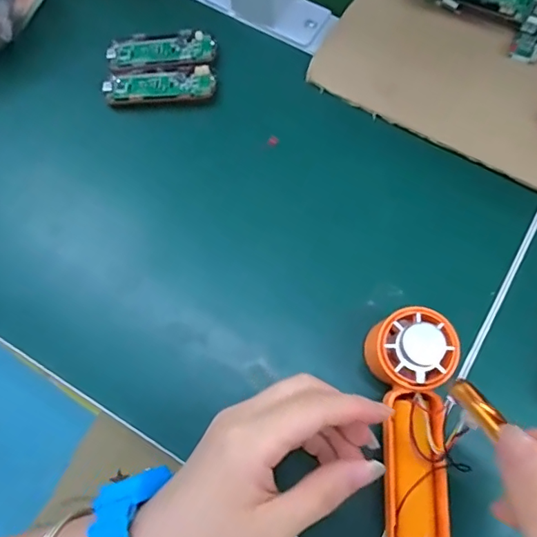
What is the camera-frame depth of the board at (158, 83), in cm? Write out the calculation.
Edges: (102, 93), (216, 80)
True size across the line of sight ≈ 8.5 cm
Size in the image = √((216 − 102)² + (93 − 80)²) = 115 px
Focal length ≈ 490 px
Depth = focal length × true size / size in the image = 490 × 8.5 / 115 = 36.2 cm
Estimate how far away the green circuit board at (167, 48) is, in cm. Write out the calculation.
Edges: (105, 56), (217, 45)
True size across the line of sight ≈ 8.6 cm
Size in the image = √((217 − 105)² + (56 − 45)²) = 113 px
Depth = focal length × true size / size in the image = 490 × 8.6 / 113 = 37.3 cm
